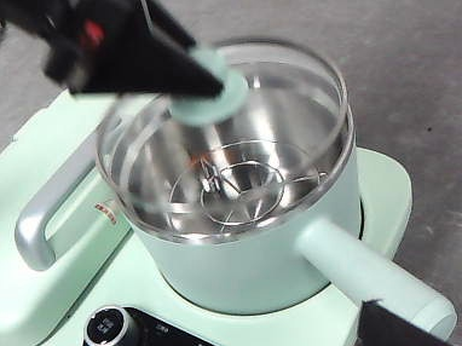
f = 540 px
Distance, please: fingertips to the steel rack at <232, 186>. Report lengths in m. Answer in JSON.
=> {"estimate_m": 0.235}
